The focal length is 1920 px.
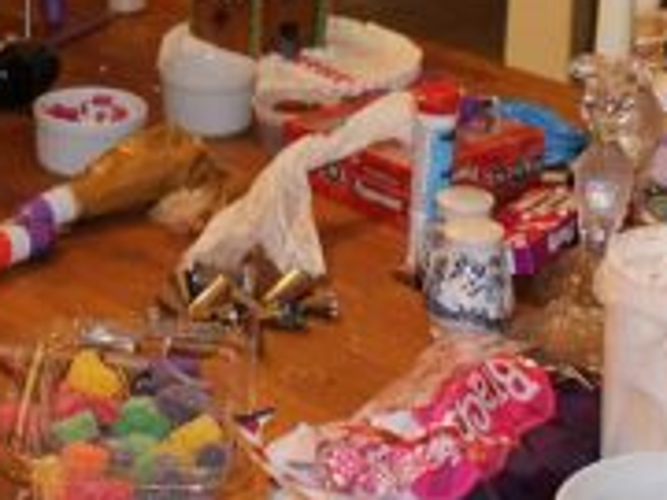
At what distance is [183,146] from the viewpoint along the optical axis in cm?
169

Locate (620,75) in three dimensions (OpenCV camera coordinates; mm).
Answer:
(201, -123, 1387)

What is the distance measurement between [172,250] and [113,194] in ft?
0.26

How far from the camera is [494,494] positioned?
46.5 inches

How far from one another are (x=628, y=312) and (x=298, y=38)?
892 mm

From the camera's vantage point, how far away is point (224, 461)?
1.23 metres

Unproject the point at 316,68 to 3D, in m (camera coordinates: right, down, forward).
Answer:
(-0.02, -0.19, 1.98)

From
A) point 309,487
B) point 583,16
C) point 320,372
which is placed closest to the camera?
point 309,487

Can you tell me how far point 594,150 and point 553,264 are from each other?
136mm

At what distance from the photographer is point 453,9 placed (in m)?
5.49

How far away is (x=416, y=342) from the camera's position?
4.77 ft

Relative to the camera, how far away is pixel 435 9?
5.47 m

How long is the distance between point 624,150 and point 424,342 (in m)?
0.21

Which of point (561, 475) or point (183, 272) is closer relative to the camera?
point (561, 475)

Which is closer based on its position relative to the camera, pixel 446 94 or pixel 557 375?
pixel 557 375

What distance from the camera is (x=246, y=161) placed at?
182 cm

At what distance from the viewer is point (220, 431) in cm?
126

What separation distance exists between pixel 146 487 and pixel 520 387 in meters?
0.25

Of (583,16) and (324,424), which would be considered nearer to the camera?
(324,424)

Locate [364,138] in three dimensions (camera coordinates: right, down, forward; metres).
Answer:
(0.03, -0.10, 1.67)

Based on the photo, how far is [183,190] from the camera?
168cm

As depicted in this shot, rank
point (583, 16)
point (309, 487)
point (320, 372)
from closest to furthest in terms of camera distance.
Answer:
point (309, 487) < point (320, 372) < point (583, 16)

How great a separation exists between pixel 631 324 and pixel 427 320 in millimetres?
303
